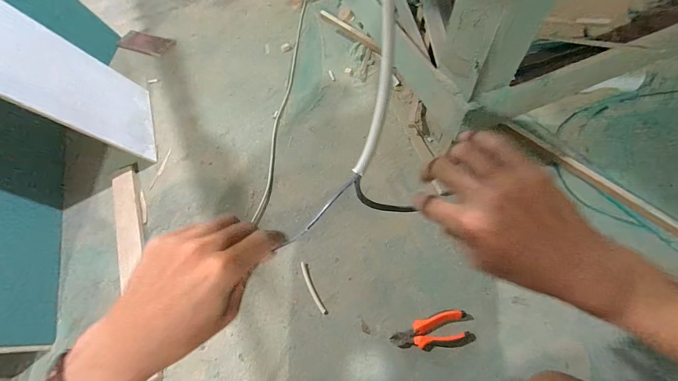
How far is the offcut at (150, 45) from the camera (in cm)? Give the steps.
Opposite edges: (120, 39), (169, 49)
True size parallel to the image plane ≈ 18.8 cm
Size in the image = √((169 − 120)² + (49 − 39)²) = 50 px
Focal length ≈ 310 px
Depth = focal length × true size ÷ size in the image = 310 × 18.8 ÷ 50 = 116.6 cm
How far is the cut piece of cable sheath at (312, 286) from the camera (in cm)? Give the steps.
Opposite edges: (301, 261), (324, 315)
True size parallel to the image plane ≈ 12.7 cm
Size in the image = √((324 − 301)² + (315 − 261)²) = 59 px
Depth = focal length × true size ÷ size in the image = 310 × 12.7 ÷ 59 = 66.7 cm
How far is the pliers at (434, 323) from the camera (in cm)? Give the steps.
Opposite edges: (391, 342), (469, 331)
True size parallel to the image plane ≈ 15.5 cm
Size in the image = √((469 − 391)² + (342 − 331)²) = 79 px
Depth = focal length × true size ÷ size in the image = 310 × 15.5 ÷ 79 = 60.8 cm
